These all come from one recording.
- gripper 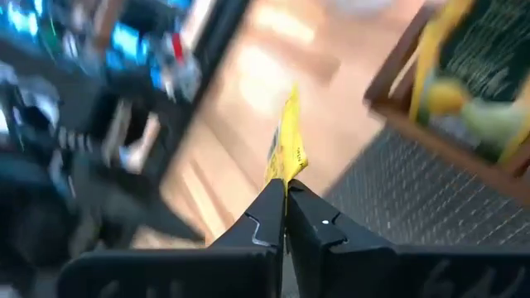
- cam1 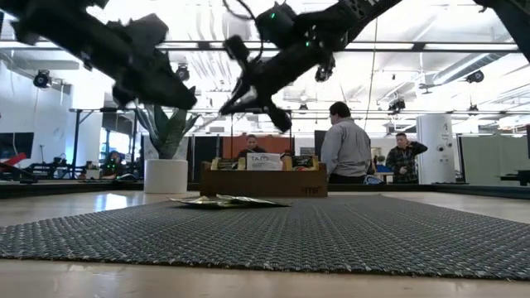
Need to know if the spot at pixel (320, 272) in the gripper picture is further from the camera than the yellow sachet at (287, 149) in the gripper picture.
No

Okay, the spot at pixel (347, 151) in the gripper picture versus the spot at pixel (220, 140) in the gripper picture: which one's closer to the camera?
The spot at pixel (347, 151) in the gripper picture

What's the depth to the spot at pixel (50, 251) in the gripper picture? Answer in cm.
15.8cm

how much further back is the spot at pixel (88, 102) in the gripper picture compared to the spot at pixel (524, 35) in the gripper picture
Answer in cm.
3.6cm

